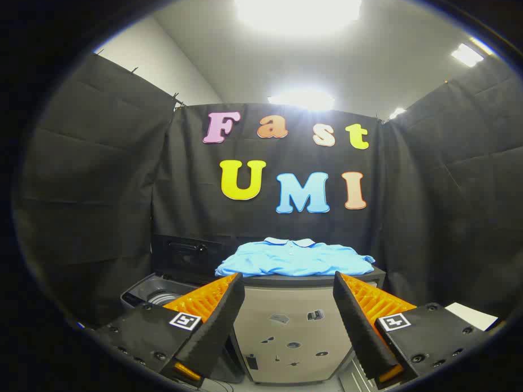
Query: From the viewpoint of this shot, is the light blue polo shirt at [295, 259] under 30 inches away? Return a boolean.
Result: true
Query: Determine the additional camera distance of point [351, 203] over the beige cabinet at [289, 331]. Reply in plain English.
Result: Relative to the camera, point [351, 203] is deeper than the beige cabinet at [289, 331] by 31.0 inches.
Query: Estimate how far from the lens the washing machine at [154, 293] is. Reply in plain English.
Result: The camera is separated from the washing machine at [154, 293] by 22.1 inches.
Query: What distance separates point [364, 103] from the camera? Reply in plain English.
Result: The photo places point [364, 103] at a depth of 95.7 inches.
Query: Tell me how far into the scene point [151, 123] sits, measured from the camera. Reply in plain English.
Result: In this image, the depth of point [151, 123] is roughly 44.9 inches.
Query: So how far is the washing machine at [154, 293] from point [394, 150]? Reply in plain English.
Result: The direct distance between the washing machine at [154, 293] and point [394, 150] works out to 67.6 inches.
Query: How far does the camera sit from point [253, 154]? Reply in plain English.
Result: From the viewpoint of this photo, point [253, 154] is 51.8 inches away.
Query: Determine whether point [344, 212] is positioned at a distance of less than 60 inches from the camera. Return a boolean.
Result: true
